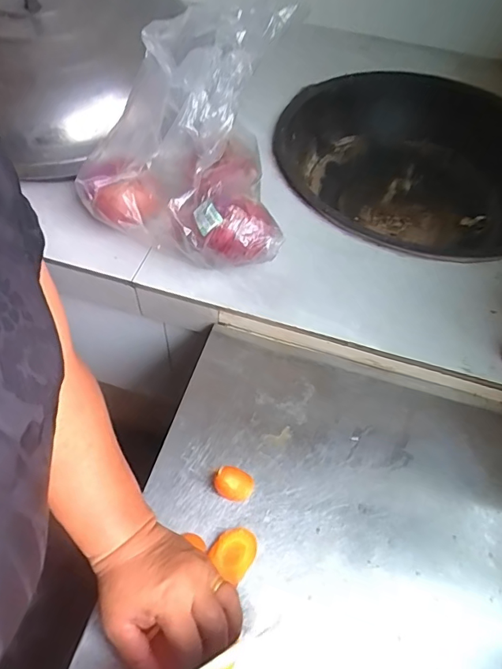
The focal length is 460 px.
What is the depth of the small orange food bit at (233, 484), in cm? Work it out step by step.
Endpoints: (212, 484), (254, 484)
Physical size ≈ 4.2 cm
Apparent size = 254 - 212 = 42 px
Distance = focal length · physical size / apparent size = 460 · 4.2 / 42 = 46.0 cm
